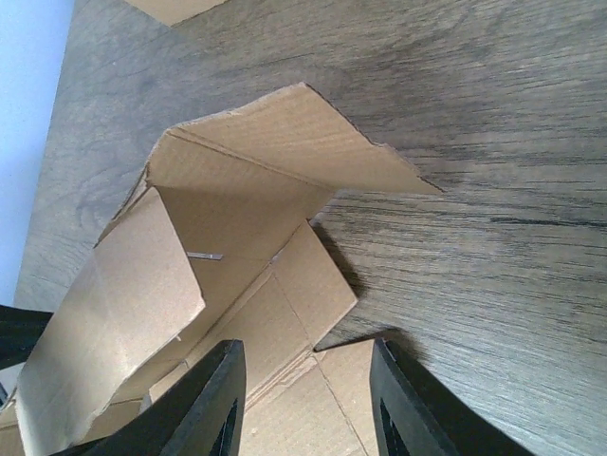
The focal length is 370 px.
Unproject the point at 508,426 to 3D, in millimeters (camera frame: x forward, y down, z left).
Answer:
(137, 74, -78)

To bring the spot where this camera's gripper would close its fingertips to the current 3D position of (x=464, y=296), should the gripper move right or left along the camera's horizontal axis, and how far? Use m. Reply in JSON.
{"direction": "right", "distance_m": 0.066}

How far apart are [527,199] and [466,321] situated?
2.14 inches

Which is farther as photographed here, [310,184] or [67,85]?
[67,85]

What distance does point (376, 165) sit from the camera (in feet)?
0.45

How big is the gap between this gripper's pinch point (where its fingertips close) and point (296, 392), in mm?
121

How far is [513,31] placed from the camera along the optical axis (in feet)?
0.51

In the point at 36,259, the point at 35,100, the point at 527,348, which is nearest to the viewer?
the point at 527,348

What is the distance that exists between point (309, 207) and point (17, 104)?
26.47 inches

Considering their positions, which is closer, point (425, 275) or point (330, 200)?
point (425, 275)

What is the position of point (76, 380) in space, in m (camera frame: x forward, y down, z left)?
(0.155, 0.065, 0.096)

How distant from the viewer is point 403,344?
0.17 m

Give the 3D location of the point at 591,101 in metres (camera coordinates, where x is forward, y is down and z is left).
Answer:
(0.135, -0.047, -0.107)

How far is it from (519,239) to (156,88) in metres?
0.35

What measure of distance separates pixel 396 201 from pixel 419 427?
134 millimetres

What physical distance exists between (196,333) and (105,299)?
0.12 m

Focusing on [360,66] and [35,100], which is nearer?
[360,66]

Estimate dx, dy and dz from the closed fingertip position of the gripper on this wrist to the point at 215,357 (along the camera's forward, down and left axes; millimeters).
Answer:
(-14, -6, 20)

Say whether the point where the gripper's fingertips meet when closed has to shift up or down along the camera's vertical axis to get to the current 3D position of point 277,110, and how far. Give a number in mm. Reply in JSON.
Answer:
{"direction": "up", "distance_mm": 68}

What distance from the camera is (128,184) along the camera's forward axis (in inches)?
14.98

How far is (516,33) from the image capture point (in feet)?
0.51

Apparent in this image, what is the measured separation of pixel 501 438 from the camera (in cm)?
5.3

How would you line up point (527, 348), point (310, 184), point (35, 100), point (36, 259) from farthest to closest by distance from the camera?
point (35, 100) → point (36, 259) → point (310, 184) → point (527, 348)

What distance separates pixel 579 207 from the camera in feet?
0.44

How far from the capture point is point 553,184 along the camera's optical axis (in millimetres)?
139

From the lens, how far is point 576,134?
13.7cm

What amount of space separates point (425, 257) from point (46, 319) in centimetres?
18.4
